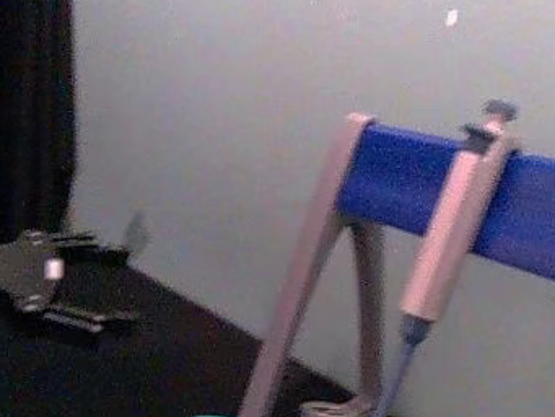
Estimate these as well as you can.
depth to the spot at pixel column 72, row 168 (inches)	42.7
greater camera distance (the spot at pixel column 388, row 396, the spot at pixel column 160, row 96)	spot at pixel column 160, row 96
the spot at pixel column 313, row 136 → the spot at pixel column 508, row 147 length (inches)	12.4
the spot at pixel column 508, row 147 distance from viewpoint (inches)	14.9
